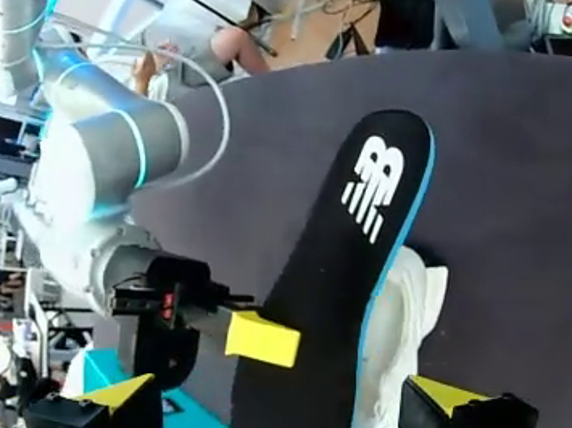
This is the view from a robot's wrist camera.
From where the camera is, is point x=286, y=98 the more distant one compared to point x=87, y=124? Answer in JSON.
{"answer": true}
When you look at this photo, can you tell me which of the two, point x=302, y=425 or point x=120, y=190, is positioned farther away from the camera that took it? Answer in JSON.
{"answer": "point x=120, y=190"}
Find the distance between point x=540, y=111 and point x=120, y=190. Use metres. Answer in JSON.
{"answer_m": 0.483}
does point x=94, y=290 sit closer to the lens than point x=540, y=111 does
Answer in JSON.
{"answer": true}
How far back from the lens is point x=345, y=295 (metres)? Answer in JSON.
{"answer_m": 0.169}
What is the distance between point x=94, y=290 and point x=345, y=295, measured point to point (metres)? Answer in JSON.
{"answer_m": 0.229}
